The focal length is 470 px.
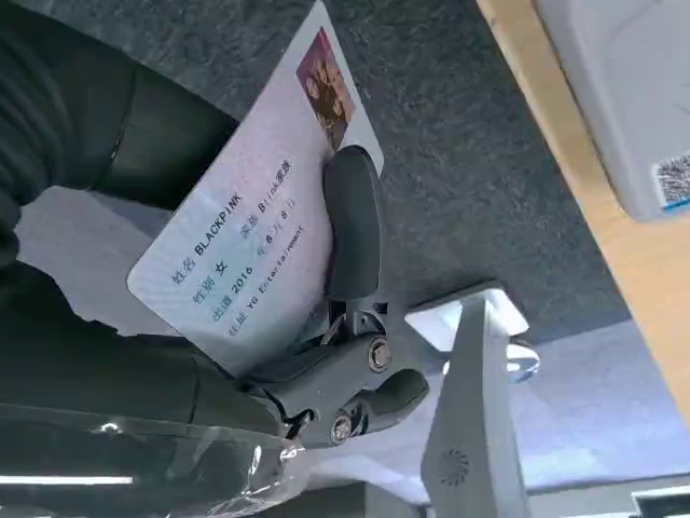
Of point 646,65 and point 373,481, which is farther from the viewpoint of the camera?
point 373,481

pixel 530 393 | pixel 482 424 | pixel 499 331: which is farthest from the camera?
pixel 530 393

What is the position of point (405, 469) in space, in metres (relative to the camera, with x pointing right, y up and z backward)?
(0.365, -1.260, -2.769)

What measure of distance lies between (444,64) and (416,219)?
1.393ft

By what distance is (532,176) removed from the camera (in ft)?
3.66

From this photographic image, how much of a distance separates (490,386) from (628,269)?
3.733 ft

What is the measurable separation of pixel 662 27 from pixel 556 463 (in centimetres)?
290.7

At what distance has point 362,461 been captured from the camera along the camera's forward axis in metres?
2.65

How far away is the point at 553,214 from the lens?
120.0 cm

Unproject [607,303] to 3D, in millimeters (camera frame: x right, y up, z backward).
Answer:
(831, -142, -1466)

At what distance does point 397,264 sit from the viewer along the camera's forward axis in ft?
4.54

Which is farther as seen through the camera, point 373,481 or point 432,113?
point 373,481

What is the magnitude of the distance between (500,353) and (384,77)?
35.80 inches

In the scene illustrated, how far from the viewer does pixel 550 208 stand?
1189 mm

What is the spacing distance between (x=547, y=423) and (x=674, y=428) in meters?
0.59

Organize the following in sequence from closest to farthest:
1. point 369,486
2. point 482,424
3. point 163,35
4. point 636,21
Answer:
point 636,21, point 163,35, point 482,424, point 369,486

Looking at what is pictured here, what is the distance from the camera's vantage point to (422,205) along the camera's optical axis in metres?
1.21

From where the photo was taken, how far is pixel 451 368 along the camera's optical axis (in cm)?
133.9

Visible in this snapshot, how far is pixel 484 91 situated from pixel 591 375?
4.391 feet

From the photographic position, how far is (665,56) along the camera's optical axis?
128 mm

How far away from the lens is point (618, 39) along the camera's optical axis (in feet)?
0.41

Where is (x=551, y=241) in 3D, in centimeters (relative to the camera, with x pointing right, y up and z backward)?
(56.6, 4.9, -127.5)

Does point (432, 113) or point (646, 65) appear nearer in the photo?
point (646, 65)
